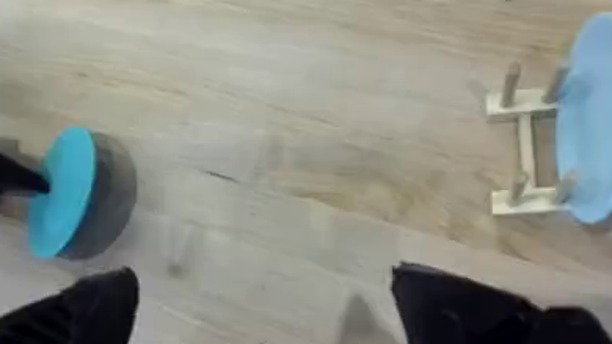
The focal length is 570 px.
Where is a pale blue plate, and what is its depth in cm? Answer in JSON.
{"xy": [601, 104], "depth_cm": 31.0}
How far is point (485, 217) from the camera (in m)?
0.393
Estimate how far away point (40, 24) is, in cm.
55.5
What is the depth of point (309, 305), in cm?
42.4
